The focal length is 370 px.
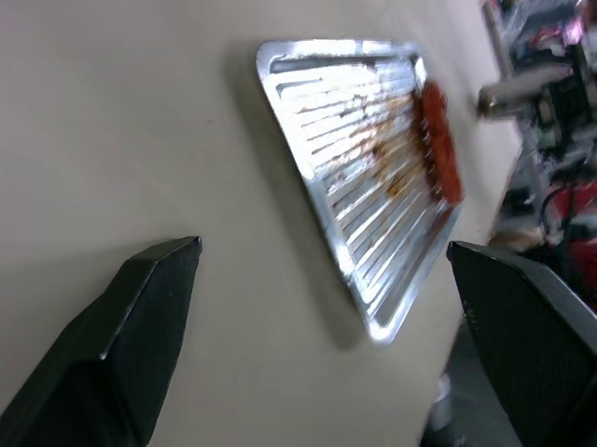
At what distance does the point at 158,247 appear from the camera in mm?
84

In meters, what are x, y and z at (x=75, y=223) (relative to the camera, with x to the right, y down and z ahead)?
(-0.051, 0.000, 0.084)

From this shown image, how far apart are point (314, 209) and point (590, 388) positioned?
0.101 meters

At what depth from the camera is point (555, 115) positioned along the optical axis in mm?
327

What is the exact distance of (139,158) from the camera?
9.7cm

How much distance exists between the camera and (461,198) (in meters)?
0.271

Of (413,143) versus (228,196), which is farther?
(413,143)

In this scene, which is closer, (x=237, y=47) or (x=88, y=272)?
(x=88, y=272)

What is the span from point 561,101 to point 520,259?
0.329m

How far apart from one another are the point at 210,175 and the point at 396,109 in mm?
162

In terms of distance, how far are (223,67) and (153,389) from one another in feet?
0.333

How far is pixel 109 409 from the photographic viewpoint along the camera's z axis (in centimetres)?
6.0

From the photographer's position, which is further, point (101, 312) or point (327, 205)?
point (327, 205)

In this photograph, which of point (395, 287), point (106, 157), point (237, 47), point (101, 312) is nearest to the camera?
point (101, 312)

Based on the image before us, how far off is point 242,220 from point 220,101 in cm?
4.0

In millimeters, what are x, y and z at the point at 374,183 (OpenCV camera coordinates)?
(41, -22, 196)

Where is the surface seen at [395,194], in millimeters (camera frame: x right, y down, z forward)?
(57, -18, 214)

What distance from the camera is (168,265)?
7.8 cm

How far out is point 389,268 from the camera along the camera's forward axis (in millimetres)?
190

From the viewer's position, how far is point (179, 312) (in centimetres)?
8.2

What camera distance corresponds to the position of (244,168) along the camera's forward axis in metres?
0.124

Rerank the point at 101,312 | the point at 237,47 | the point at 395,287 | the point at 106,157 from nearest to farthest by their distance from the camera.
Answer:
1. the point at 101,312
2. the point at 106,157
3. the point at 237,47
4. the point at 395,287

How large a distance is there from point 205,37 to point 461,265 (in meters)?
0.107
